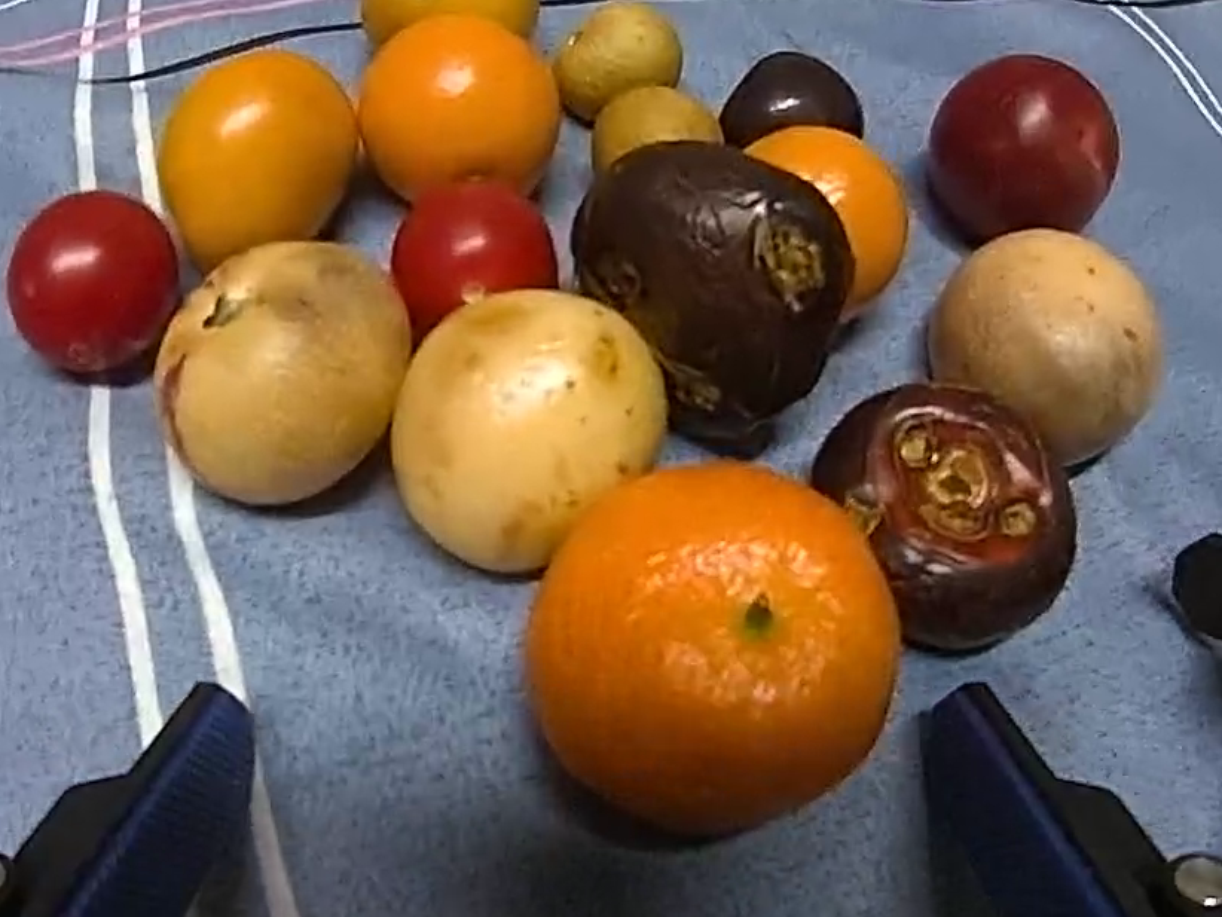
Q: Suppose the camera sits at the origin with axes x right, y up, z backward. Where, in inches, is the large dimpled orange mandarin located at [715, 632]?
A: [0.5, -0.8, -3.6]
